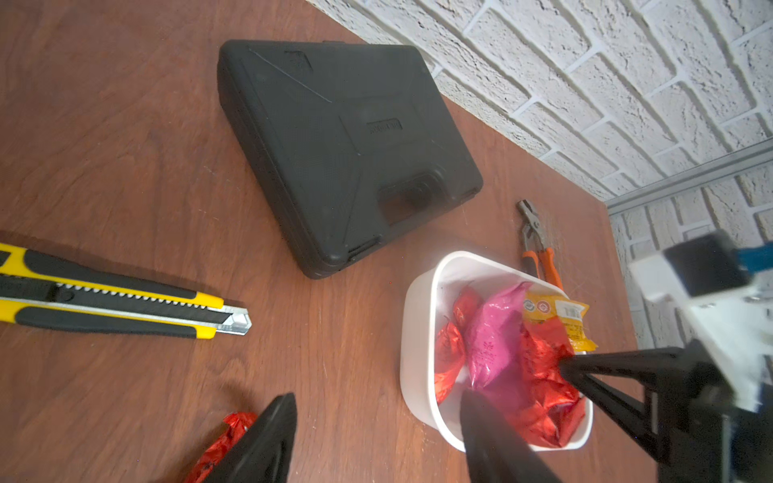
Prompt: Would the pink bag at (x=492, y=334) remain out ahead of the end effector after it moves 20 cm forward?
Response: No.

Prompt: I'm aiming for the pink bag: left or right from here?
Response: Hmm, right.

